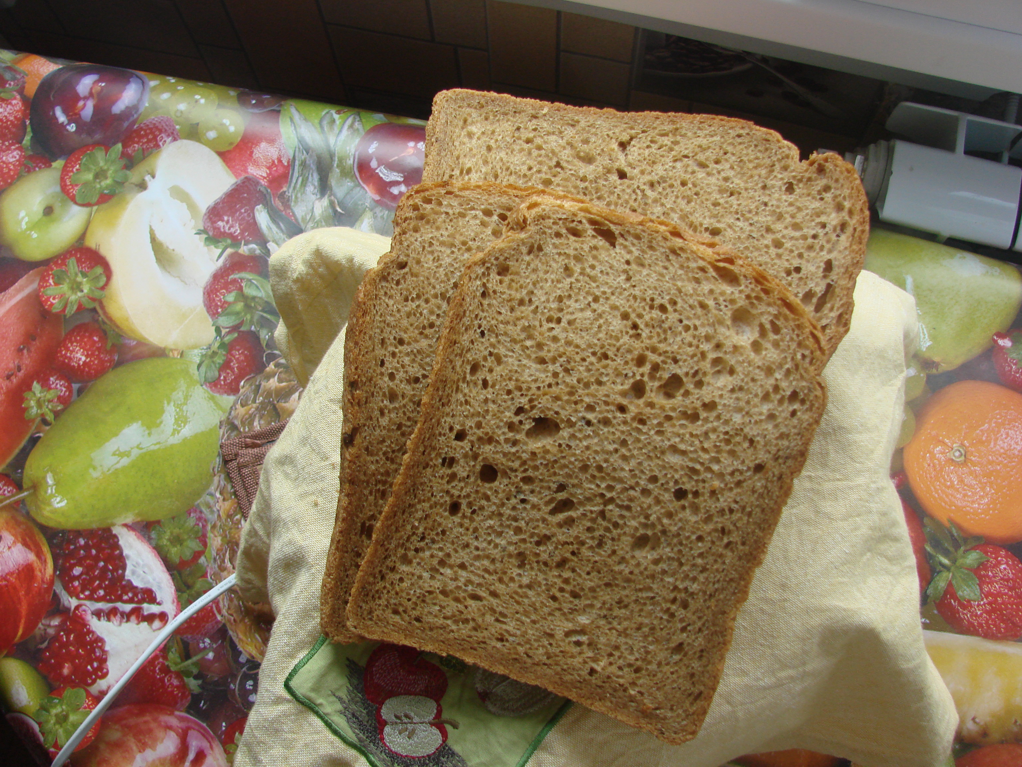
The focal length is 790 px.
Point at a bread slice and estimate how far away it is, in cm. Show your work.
Location: (597, 463)
Edge pixels: (523, 680), (679, 230)
Size in the image = √((679 - 523)² + (680 - 230)²) = 476 px
True size ≈ 13.0 cm
Depth = focal length × true size / size in the image = 790 × 13.0 / 476 = 21.6 cm
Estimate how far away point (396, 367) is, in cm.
23.1
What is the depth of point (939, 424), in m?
0.310
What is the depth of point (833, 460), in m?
0.235
